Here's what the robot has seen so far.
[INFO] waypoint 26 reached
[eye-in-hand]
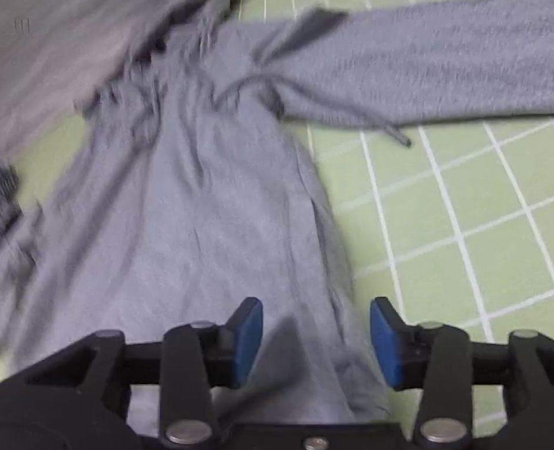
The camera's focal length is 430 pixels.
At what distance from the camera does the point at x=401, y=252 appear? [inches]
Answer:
About 8.9 inches
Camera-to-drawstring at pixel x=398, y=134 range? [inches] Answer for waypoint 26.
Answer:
About 10.3 inches
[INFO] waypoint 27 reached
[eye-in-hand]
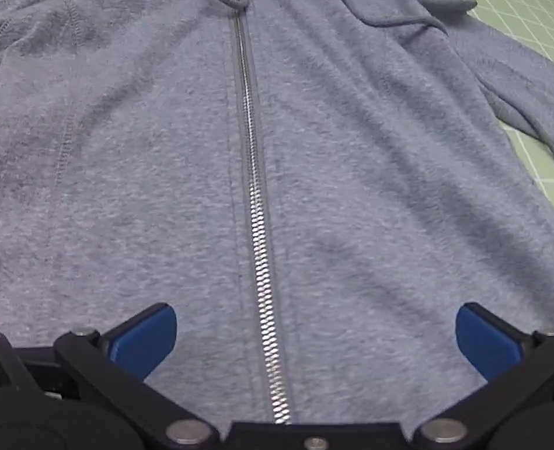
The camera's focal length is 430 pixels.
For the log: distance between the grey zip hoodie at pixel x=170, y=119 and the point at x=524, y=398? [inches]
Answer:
About 8.3 inches
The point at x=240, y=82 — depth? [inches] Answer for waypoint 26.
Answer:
About 13.8 inches
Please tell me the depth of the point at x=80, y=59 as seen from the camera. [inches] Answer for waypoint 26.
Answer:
About 27.1 inches
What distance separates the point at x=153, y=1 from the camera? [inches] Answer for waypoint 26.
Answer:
About 23.8 inches
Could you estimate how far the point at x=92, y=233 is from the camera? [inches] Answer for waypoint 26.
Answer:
About 15.7 inches
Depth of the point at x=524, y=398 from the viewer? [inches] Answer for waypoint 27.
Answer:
About 2.4 inches
